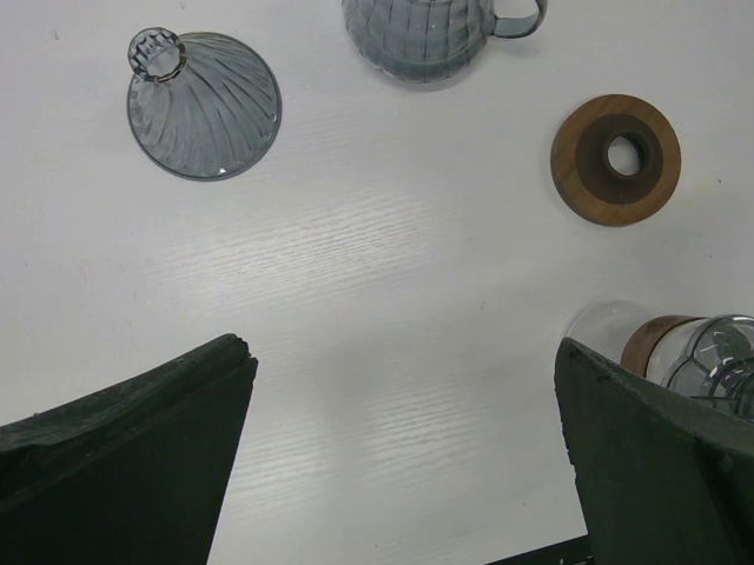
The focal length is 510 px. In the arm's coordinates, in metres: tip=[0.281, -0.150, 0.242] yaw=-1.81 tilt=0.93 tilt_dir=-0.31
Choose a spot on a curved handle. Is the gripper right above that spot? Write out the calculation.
Curved handle: at (511, 28)
Going straight down, the gripper lands at: (386, 321)
Error right in the image ≈ 0.089 m
Error up in the image ≈ 0.211 m
Image right, in the arm's axes = (cos(yaw), sin(yaw)) = (cos(-1.81), sin(-1.81)) = (-0.237, -0.972)
Image up, in the arm's axes = (-sin(yaw), cos(yaw)) = (0.972, -0.237)
Move = error right × image right + error up × image up = 0.089 × (-0.237, -0.972) + 0.211 × (0.972, -0.237) = (0.184, -0.137) m
New position = tip + move = (0.281, -0.150) + (0.184, -0.137) = (0.465, -0.287) m
Distance to move = √(0.184² + (-0.137)²) = 0.229 m
Lined up (within 0.02 m)? 0.229 ≥ 0.02, so no
